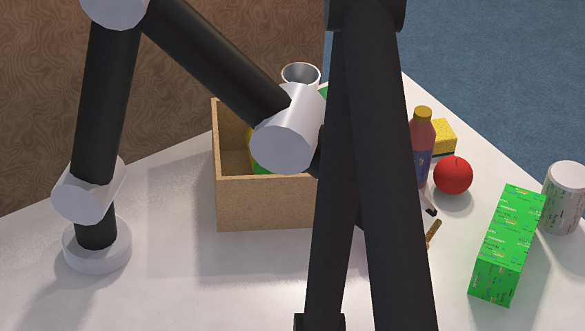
> Find the depth of the can located at (563,198).
roughly 1.50 meters
> Find the depth of the box located at (506,245).
roughly 1.42 meters
> Find the depth of the surface at (342,3).
roughly 0.78 meters
> Find the depth of the surface at (570,161).
roughly 1.53 meters
> Find the depth of the surface at (307,217).
roughly 1.53 meters
